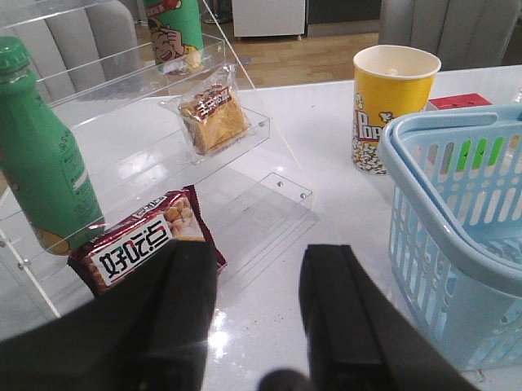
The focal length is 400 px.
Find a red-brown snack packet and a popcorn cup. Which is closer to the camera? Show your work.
Red-brown snack packet: pixel (102, 262), depth ≈ 37.6 cm
Popcorn cup: pixel (394, 76), depth ≈ 53.9 cm
Depths: 37.6 < 53.9
Closer to the camera: red-brown snack packet
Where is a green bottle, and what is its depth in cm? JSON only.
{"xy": [42, 166], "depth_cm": 34.4}
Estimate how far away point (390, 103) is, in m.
0.57
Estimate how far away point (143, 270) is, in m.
0.10
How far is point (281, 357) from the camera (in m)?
0.42
